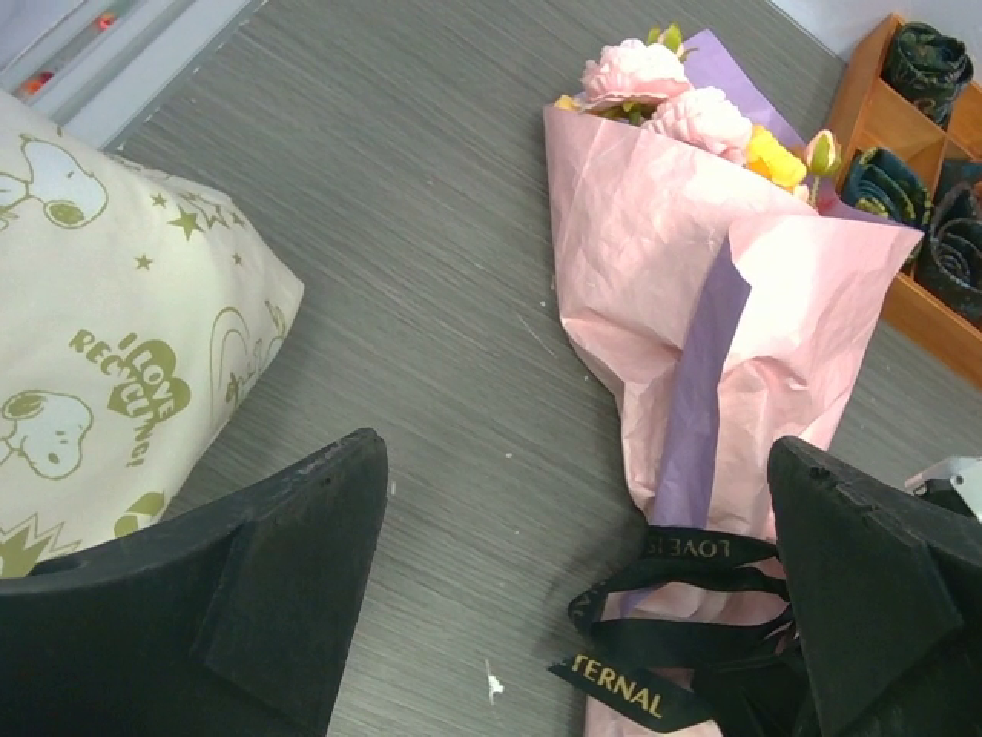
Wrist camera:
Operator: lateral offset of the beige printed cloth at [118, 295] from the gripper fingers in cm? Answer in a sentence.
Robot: The left-right offset of the beige printed cloth with respect to the end effector is 18.2cm left.
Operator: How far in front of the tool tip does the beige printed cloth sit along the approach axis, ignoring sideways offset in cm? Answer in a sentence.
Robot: The gripper's remaining advance to be level with the beige printed cloth is 10.8cm.
